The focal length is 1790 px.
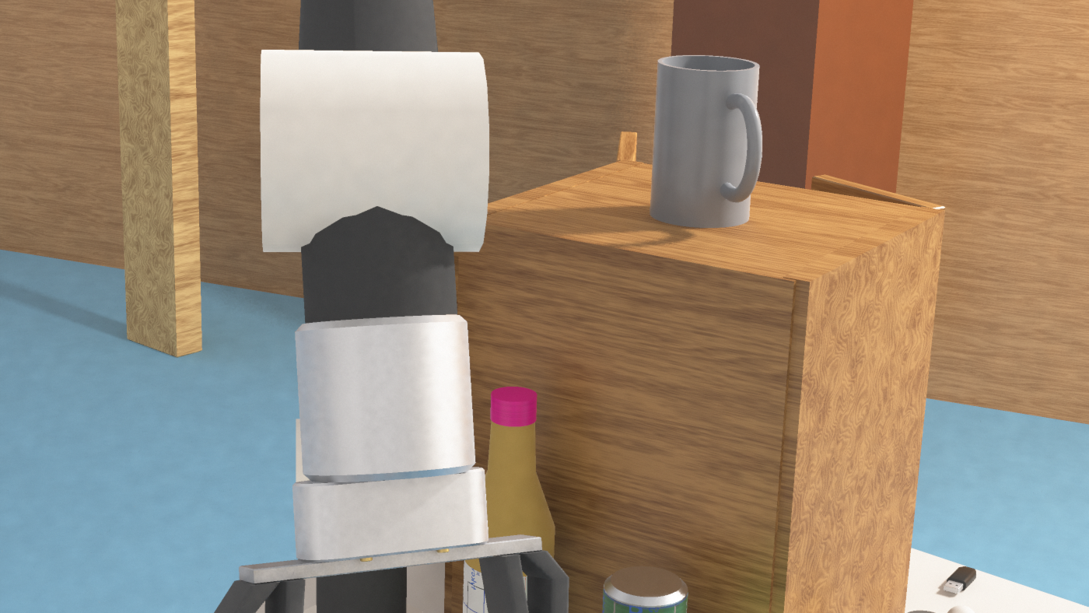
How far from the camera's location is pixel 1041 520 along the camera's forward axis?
3.477 meters

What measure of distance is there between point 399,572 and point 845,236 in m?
0.381

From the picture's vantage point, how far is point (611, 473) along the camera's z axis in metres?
1.184

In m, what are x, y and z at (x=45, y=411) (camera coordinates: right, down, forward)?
(-1.081, 0.227, 3.869)

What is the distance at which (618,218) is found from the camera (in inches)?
48.02

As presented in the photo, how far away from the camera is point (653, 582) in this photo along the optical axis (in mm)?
1121

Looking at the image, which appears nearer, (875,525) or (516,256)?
(516,256)

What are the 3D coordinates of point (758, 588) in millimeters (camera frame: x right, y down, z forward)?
(137, 181, 1144)

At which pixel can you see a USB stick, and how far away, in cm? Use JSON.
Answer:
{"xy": [960, 579], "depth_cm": 143.3}

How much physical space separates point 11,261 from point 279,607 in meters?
4.514

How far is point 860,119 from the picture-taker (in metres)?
3.409

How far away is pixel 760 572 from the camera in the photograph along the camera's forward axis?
44.89 inches

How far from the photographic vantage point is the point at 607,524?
1.195 m

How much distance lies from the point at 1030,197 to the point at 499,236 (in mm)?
2965

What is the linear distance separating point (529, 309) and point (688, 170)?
0.461 ft

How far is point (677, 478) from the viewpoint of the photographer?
3.797ft

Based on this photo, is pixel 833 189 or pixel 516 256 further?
pixel 833 189

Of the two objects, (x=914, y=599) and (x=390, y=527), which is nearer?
(x=390, y=527)
